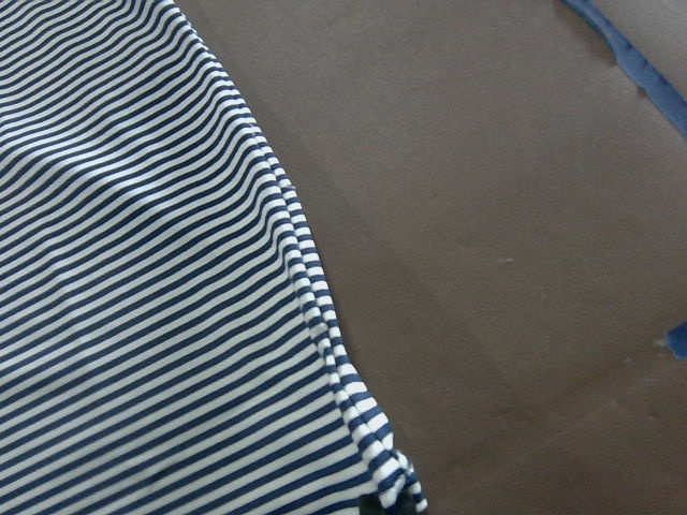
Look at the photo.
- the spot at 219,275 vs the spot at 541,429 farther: the spot at 219,275
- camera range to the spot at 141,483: 195 mm
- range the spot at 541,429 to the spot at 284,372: 97 mm
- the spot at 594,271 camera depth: 187 mm
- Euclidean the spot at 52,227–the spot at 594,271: 238 mm
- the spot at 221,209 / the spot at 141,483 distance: 116 mm
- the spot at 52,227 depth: 235 mm
